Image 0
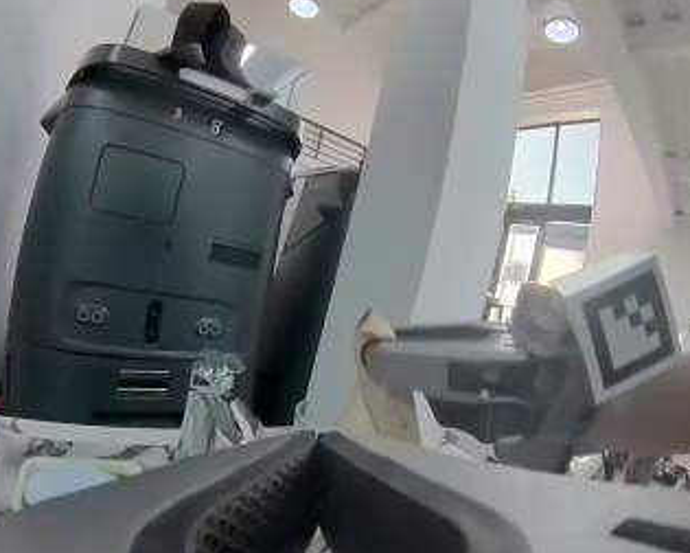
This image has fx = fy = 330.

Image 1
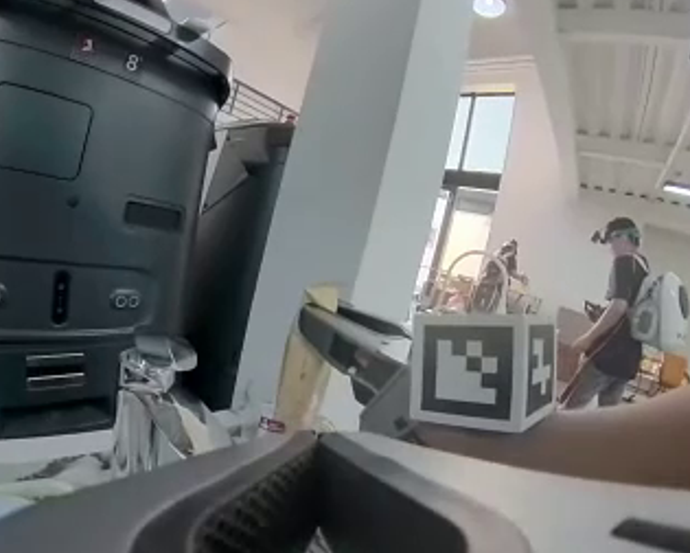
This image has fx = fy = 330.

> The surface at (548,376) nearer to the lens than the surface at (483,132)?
Yes
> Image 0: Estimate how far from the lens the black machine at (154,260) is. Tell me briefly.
Close to 55.9 cm.
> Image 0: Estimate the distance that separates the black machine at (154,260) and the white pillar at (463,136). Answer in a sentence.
I'd say 59.7 cm.
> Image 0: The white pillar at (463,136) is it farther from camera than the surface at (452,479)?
Yes
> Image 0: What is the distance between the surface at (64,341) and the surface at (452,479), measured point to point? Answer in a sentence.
They're about 67.7 cm apart.
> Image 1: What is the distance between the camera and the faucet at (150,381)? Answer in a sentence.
That's 19.8 cm.
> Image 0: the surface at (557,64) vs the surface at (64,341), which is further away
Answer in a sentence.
I think the surface at (557,64).
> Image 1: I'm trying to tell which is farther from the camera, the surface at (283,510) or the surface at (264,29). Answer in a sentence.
The surface at (264,29) lies farther out.
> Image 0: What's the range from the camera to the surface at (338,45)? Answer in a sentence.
It's roughly 518.7 cm from the lens.
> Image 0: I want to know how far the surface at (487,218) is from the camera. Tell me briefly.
Somewhere near 59.0 cm.
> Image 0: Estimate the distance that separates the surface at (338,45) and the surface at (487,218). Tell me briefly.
About 612.9 cm apart.
